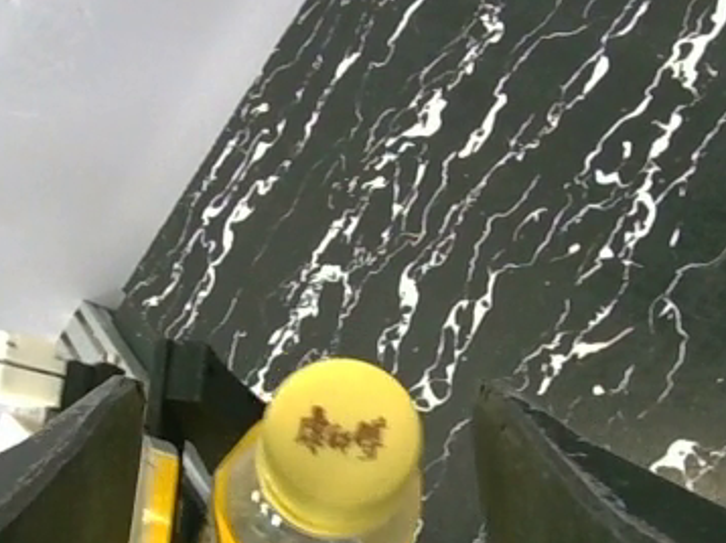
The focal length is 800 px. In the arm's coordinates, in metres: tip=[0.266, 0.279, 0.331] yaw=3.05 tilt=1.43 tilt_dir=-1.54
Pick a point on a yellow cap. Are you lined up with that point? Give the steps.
Yellow cap: at (337, 460)
Where the gripper would land if it went straight down: (312, 402)
Offset right in the picture ≈ 0.002 m
Offset up in the picture ≈ -0.010 m
Picture right, in the arm's axes = (cos(yaw), sin(yaw)) = (cos(3.05), sin(3.05)) = (-0.996, 0.091)
Picture up, in the arm's axes = (-sin(yaw), cos(yaw)) = (-0.091, -0.996)
Move = offset right × picture right + offset up × picture up = 0.002 × (-0.996, 0.091) + (-0.010) × (-0.091, -0.996) = (-0.001, 0.010) m
Goal = tip + move = (0.266, 0.279) + (-0.001, 0.010) = (0.265, 0.289) m
Distance to move = √((-0.001)² + 0.010²) = 0.010 m
Lined up (within 0.02 m)? 0.010 < 0.02, so yes
